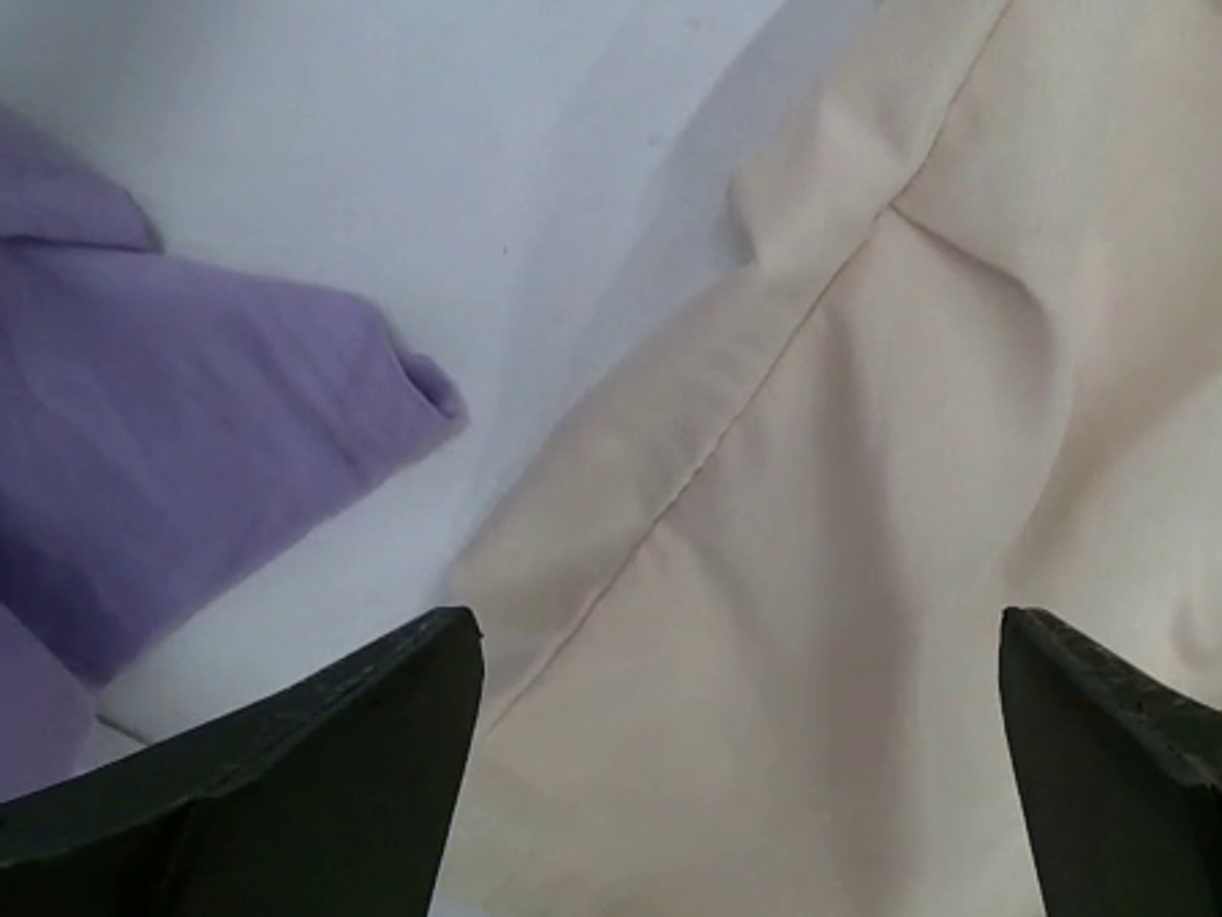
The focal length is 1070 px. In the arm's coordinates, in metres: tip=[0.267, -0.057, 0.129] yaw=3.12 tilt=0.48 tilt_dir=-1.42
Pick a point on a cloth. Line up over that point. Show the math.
Cloth: pixel (1185, 303)
Where the gripper would land: (791, 387)
Gap right in the image ≈ 0.089 m
Gap up in the image ≈ 0.021 m
Image right, in the arm's axes = (cos(yaw), sin(yaw)) = (cos(3.12), sin(3.12)) = (-1.000, 0.022)
Image up, in the arm's axes = (-sin(yaw), cos(yaw)) = (-0.022, -1.000)
Move = gap right * image right + gap up * image up = 0.089 * (-1.000, 0.022) + 0.021 * (-0.022, -1.000) = (-0.089, -0.019) m
New position = tip + move = (0.267, -0.057) + (-0.089, -0.019) = (0.178, -0.076) m
Length of the move = sqrt((-0.089)^2 + (-0.019)^2) = 0.091 m
Lined up already (within 0.02 m)? 0.091 >= 0.02, so no
